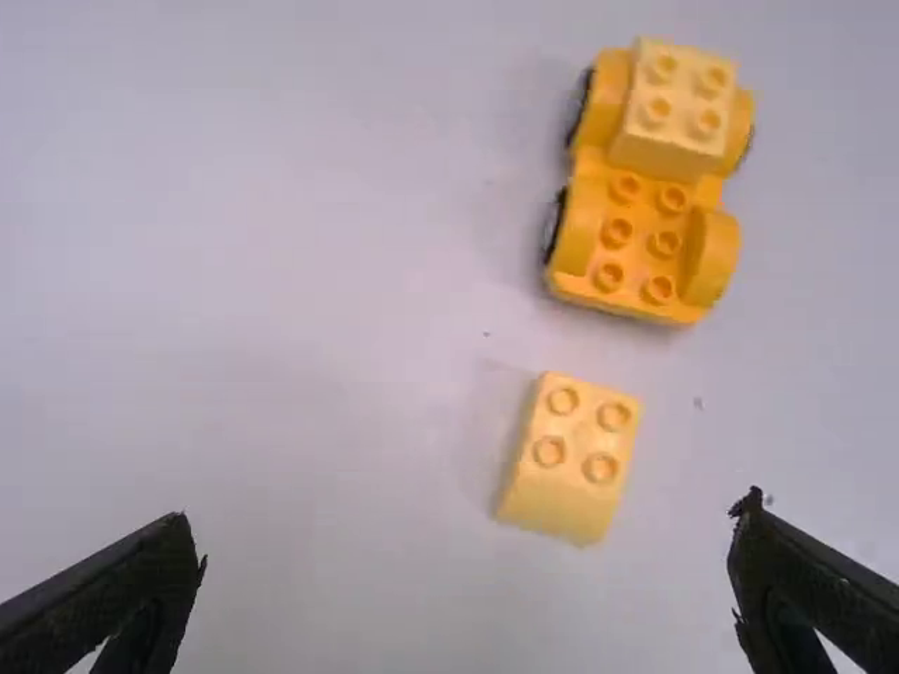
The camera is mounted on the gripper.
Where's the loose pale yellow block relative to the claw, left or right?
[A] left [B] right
[B]
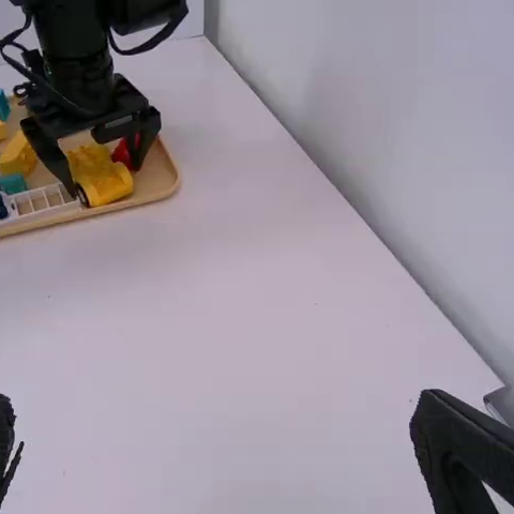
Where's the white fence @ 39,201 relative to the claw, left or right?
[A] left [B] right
[A]
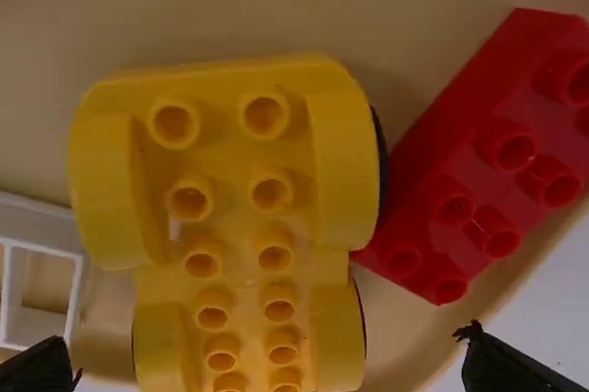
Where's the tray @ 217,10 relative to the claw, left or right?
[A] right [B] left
[B]
